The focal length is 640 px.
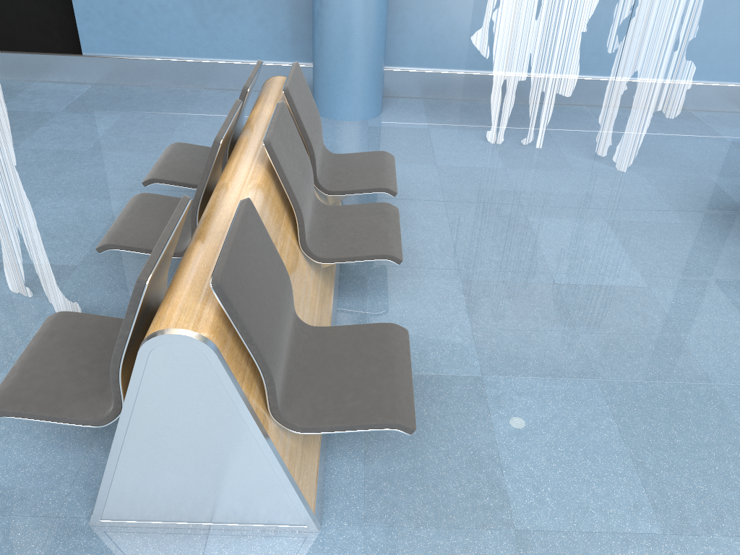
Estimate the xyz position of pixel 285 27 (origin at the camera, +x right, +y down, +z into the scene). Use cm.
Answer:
(-73, -215, 551)

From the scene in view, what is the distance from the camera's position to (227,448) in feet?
6.06

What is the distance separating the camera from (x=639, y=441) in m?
2.44

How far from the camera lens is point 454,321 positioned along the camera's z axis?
3018mm

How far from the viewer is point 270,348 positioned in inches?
72.2

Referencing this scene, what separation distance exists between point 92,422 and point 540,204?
305cm

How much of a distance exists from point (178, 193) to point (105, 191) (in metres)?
0.45

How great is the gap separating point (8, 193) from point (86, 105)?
2.93m

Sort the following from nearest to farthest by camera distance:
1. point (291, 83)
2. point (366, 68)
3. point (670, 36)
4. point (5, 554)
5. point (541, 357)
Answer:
point (5, 554) < point (541, 357) < point (291, 83) < point (670, 36) < point (366, 68)

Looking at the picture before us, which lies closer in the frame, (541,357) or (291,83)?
(541,357)

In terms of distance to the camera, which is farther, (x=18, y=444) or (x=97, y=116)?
(x=97, y=116)

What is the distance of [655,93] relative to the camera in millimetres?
4260

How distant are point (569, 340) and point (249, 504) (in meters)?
1.65

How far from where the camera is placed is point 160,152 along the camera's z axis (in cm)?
454

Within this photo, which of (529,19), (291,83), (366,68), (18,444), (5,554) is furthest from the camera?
(366,68)

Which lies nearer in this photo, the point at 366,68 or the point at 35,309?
the point at 35,309

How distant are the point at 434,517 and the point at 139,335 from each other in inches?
43.8

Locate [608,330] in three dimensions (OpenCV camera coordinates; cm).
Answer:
(112, 25, 302)

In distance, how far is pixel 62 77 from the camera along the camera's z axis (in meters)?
5.72

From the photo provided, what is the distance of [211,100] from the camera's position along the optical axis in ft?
18.1

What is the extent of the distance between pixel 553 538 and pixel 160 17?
203 inches

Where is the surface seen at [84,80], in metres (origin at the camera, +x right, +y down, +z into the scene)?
(-2.56, -1.76, 5.73)

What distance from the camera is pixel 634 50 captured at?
4.24 meters
